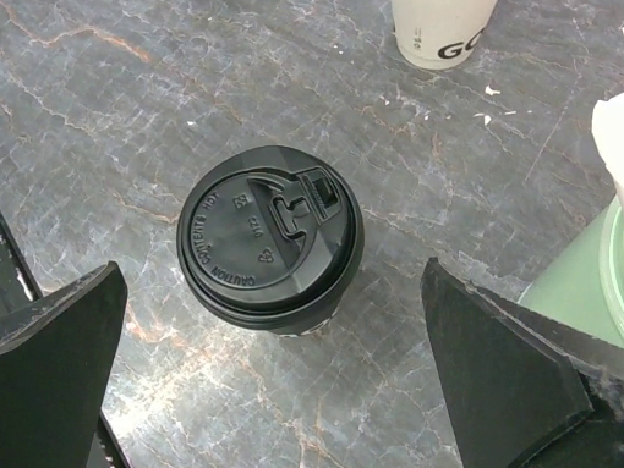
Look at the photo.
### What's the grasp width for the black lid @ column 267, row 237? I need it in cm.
8.3cm.

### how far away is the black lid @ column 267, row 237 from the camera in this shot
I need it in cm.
24.3cm.

